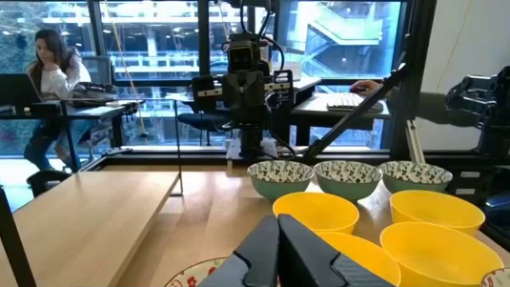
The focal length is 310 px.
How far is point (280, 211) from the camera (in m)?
0.446
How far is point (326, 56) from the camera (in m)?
3.073
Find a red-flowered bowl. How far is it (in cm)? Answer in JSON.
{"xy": [189, 277], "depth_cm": 32.6}
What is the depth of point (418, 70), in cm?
66.0
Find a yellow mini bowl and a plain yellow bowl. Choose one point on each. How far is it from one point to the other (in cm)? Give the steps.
Yellow mini bowl: pixel (428, 206), depth ≈ 47.4 cm
Plain yellow bowl: pixel (326, 213), depth ≈ 45.7 cm
Offset in the image plane ≈ 16.3 cm
Depth offset = 47.4 - 45.7 = 1.7 cm
Total distance = sqrt(offset in the image plane^2 + depth offset^2) = sqrt(16.3^2 + 1.7^2) = 16.4 cm
